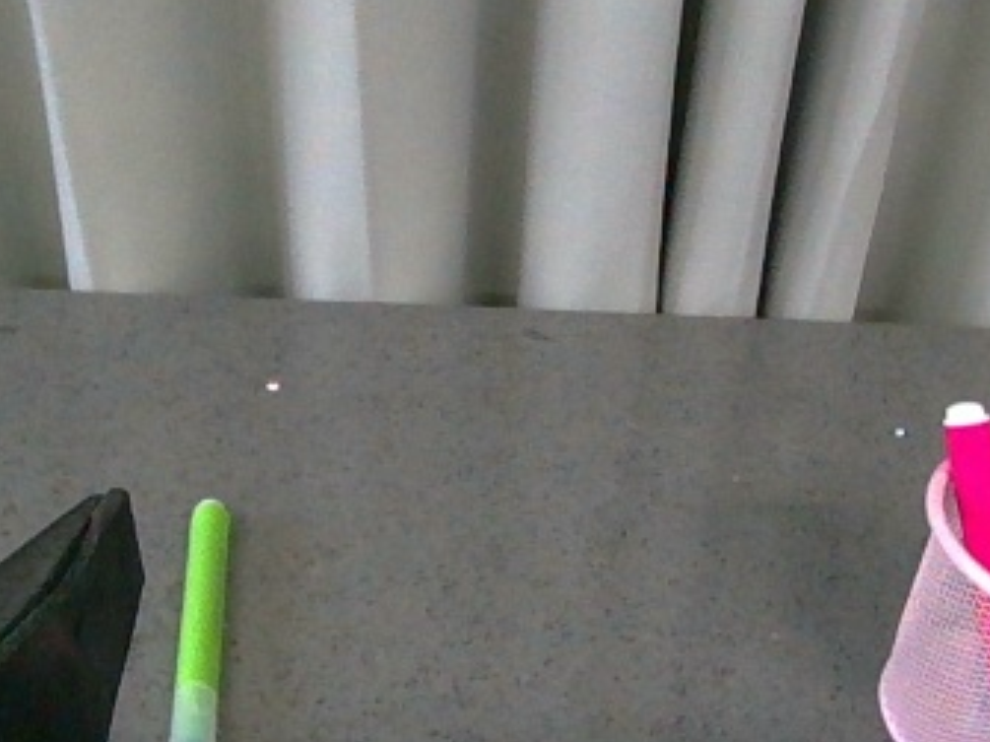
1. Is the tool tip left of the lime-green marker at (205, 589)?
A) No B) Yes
A
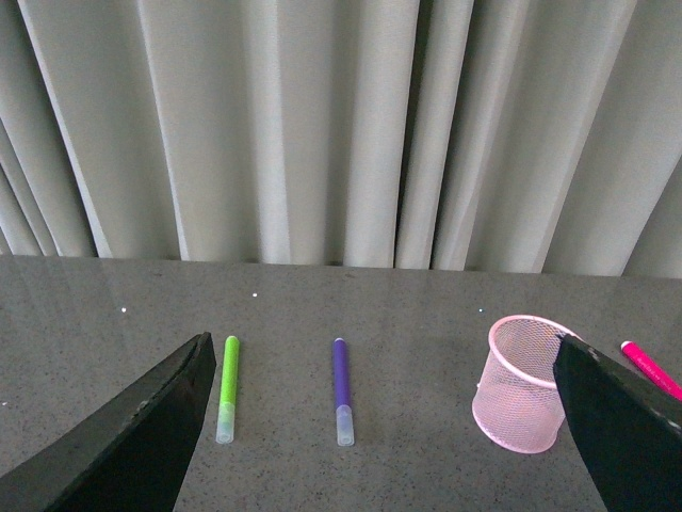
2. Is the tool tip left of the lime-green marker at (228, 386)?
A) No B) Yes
A
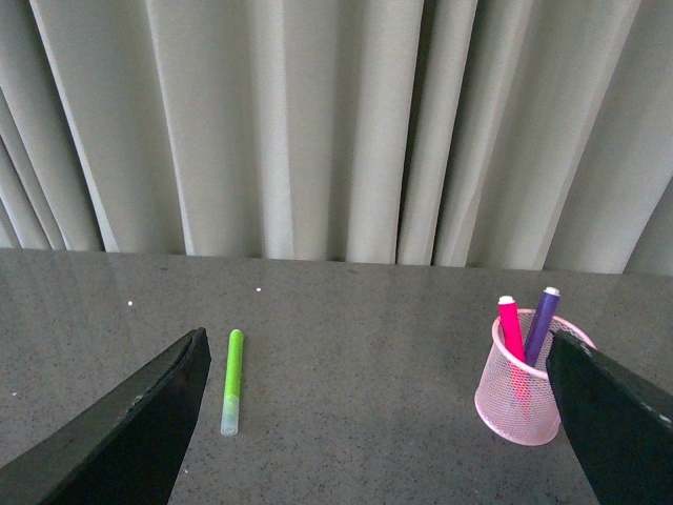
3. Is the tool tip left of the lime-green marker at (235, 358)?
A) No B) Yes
A
